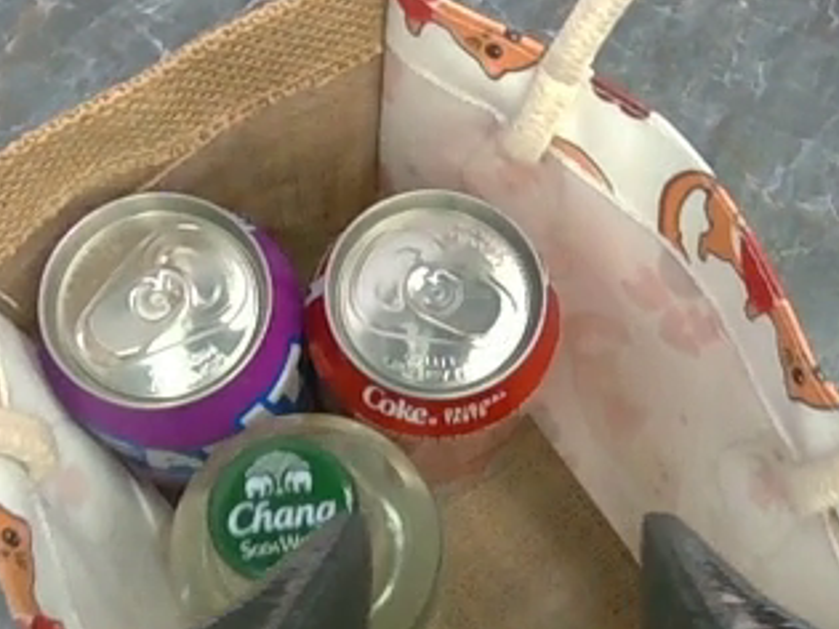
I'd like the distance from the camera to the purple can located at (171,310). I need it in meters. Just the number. 0.244
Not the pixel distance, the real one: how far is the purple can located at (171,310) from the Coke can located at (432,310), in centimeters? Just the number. 6.1
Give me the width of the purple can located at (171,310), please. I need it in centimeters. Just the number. 6.3
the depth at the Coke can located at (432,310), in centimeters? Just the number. 24.9
